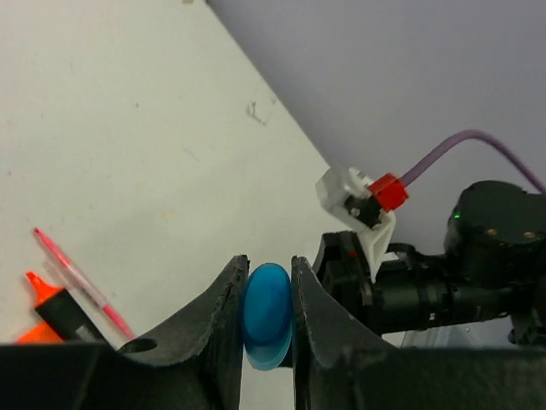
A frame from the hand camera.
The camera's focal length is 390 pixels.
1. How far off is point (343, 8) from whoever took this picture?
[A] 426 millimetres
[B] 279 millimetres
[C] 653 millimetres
[C]
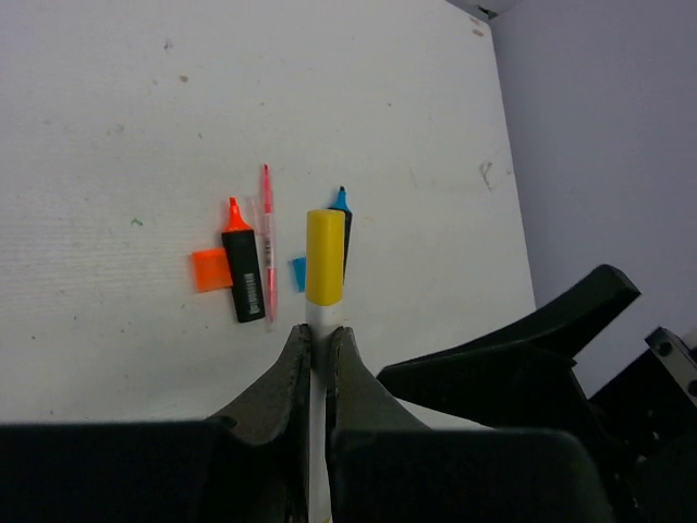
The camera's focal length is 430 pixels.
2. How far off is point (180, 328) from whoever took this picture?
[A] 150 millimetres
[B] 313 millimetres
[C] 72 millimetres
[B]
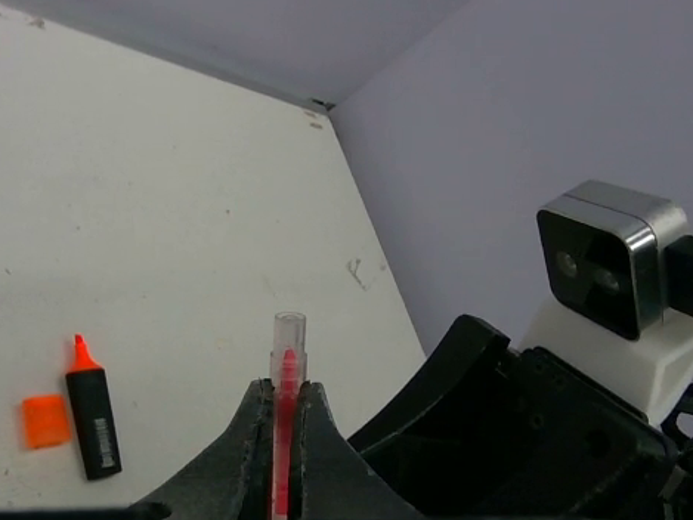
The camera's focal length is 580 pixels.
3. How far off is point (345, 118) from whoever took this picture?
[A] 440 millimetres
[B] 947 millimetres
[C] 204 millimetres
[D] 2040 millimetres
[B]
